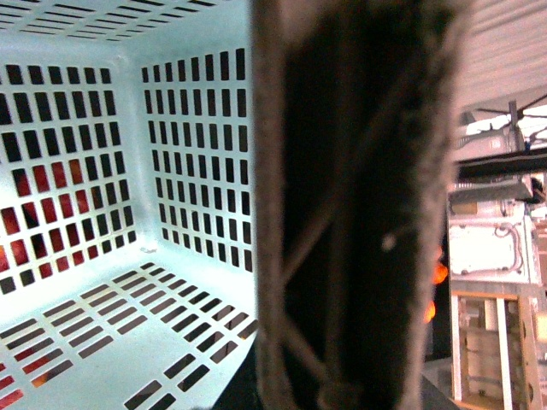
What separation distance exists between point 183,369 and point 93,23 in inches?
9.58

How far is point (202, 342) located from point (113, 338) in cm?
7.1

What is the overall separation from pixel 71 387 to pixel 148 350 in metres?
0.052

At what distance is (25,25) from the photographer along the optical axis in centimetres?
21.5

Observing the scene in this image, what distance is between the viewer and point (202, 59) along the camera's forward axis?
0.263m

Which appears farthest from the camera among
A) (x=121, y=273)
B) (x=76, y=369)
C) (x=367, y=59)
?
(x=121, y=273)

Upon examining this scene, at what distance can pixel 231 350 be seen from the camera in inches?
10.05

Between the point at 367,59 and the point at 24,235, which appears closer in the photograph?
the point at 367,59

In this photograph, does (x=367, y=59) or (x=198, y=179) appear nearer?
(x=367, y=59)

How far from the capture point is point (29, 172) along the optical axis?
0.265 m

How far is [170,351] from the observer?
256mm

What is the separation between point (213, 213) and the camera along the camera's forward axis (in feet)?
1.019

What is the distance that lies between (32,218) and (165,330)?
144 millimetres

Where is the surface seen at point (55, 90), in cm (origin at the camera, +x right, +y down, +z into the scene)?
(-17.2, -9.5, 26.7)

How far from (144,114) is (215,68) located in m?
0.095

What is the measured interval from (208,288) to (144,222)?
0.343 feet

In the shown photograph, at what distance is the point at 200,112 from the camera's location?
0.925ft

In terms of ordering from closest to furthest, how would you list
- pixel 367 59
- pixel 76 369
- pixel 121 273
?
pixel 367 59
pixel 76 369
pixel 121 273

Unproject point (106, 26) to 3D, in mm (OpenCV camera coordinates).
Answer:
(-114, -126, 231)

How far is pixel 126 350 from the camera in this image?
0.257 m

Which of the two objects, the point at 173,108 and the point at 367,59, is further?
the point at 173,108

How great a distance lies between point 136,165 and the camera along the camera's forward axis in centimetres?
33.5

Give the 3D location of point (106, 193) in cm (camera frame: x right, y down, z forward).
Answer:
(-15.8, -1.6, 32.1)
